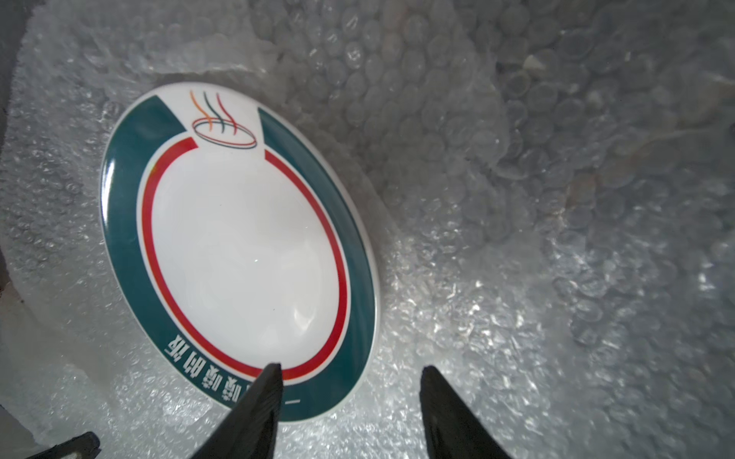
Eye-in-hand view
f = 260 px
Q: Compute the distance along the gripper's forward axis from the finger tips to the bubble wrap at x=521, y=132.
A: It's 4.3 cm.
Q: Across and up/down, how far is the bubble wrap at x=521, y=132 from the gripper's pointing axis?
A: The gripper should go 6.3 cm to the right and 7.5 cm up.
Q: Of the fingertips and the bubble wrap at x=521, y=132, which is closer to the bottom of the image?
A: The fingertips are closer to the bottom edge than the bubble wrap at x=521, y=132.
